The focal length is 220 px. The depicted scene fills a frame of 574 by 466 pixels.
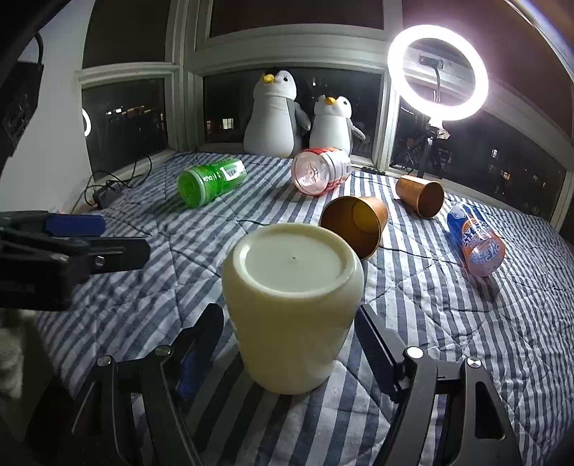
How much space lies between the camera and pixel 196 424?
0.10 meters

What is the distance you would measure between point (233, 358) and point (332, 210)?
0.19 meters

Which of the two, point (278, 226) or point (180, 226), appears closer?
point (278, 226)

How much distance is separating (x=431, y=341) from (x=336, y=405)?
10.8 centimetres

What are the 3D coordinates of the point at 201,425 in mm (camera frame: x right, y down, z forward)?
(-59, 119, 104)

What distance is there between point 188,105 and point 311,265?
0.88 m

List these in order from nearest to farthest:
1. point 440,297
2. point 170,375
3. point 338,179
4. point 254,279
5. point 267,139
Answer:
point 170,375
point 254,279
point 440,297
point 338,179
point 267,139

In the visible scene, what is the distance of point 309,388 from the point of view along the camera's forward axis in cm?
12.8

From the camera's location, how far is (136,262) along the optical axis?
105 mm

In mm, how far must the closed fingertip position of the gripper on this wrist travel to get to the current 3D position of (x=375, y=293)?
119

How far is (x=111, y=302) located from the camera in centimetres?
17.8

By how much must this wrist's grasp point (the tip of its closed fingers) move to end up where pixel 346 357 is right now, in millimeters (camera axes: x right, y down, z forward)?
(44, 48, 24)

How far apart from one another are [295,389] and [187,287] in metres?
0.15

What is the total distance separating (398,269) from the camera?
24.1cm

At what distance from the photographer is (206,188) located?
326 millimetres

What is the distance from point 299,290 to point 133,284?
0.21 meters

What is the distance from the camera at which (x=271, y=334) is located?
0.09 m

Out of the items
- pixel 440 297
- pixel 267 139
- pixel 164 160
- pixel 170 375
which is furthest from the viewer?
pixel 164 160

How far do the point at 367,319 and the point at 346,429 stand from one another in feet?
0.29

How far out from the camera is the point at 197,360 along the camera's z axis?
0.259 feet

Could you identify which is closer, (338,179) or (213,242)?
(213,242)

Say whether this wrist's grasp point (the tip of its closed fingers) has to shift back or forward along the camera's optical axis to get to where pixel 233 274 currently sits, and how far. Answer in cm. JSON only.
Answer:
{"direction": "back", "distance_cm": 3.3}

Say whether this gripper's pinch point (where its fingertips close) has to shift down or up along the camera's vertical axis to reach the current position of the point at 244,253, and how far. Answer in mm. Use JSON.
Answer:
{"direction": "up", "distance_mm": 34}

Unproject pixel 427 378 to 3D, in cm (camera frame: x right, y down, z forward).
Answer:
(4.8, 4.5, 5.6)

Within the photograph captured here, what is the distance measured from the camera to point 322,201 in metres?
0.37

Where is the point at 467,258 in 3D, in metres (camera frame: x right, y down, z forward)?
(0.246, 0.014, 0.230)

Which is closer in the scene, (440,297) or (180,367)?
(180,367)
